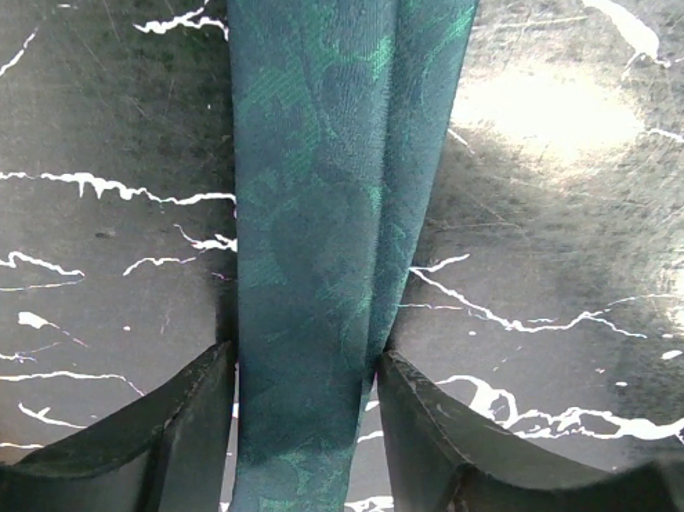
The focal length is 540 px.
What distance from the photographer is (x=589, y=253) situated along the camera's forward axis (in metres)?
0.133

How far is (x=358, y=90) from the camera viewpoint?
10.6 cm

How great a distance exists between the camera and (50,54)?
106 mm

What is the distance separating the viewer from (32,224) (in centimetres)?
12.6

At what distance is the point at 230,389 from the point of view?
5.32 inches

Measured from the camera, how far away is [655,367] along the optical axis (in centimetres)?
15.3

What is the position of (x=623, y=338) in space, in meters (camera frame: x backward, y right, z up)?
(-0.147, 0.076, -0.023)

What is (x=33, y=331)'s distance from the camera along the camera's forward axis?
143mm

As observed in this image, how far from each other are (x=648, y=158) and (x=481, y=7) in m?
0.050

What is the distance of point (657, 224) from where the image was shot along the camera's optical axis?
0.424ft

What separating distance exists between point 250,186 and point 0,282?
74 mm

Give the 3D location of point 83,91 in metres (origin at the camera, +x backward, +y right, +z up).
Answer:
(-0.110, -0.053, 0.034)

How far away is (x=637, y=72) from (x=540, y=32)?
0.022 m

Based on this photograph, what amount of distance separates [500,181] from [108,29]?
0.286 ft

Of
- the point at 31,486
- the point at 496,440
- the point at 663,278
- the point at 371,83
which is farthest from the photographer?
the point at 663,278

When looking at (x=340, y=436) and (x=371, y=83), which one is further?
(x=340, y=436)

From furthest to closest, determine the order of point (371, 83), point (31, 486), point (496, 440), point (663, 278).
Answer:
point (663, 278), point (371, 83), point (496, 440), point (31, 486)

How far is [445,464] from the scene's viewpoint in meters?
0.079

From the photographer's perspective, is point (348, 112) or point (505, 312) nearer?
point (348, 112)

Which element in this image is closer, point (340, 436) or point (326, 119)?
point (326, 119)

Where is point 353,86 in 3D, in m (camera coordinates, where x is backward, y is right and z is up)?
(-0.105, 0.002, 0.032)

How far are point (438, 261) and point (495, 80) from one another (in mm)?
43

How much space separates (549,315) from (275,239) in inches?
2.94
